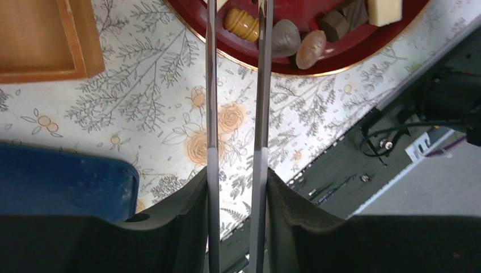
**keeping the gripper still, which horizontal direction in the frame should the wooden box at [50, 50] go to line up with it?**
right

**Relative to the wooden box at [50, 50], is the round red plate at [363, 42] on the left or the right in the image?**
right

